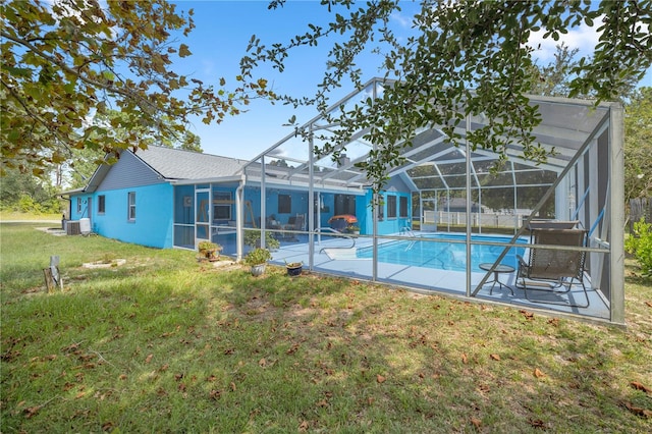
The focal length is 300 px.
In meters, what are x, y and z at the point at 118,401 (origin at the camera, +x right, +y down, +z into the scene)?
(-1.95, 1.74, 2.82)

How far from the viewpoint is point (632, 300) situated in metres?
5.34

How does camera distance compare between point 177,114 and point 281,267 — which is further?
point 281,267

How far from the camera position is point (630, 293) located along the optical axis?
5660mm

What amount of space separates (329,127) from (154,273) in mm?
5816

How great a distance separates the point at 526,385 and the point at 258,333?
323cm

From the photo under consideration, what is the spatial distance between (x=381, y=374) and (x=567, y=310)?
145 inches

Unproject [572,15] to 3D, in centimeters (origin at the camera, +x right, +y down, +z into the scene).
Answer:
(108, -88, 131)

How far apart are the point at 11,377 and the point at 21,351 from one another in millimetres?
674

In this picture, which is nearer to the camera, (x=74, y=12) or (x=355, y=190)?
(x=74, y=12)

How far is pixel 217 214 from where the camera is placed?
12.8m

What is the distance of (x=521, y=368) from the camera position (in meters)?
3.34

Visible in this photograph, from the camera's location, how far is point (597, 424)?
248 cm

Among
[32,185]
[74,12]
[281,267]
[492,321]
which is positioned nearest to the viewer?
[74,12]

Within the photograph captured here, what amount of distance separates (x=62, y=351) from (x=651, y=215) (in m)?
14.3

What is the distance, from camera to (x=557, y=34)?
1.44m

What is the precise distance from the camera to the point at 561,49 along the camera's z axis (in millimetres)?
15109

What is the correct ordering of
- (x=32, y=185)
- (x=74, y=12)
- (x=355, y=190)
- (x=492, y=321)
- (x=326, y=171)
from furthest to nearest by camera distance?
(x=32, y=185), (x=355, y=190), (x=326, y=171), (x=492, y=321), (x=74, y=12)

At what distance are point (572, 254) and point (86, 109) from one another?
6.98 m

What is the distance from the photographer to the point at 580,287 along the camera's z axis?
20.1 ft

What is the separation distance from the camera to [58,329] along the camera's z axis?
4348 millimetres

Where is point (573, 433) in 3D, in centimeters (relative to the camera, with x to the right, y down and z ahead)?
(197, 173, 238)

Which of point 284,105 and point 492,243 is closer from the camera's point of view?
point 284,105
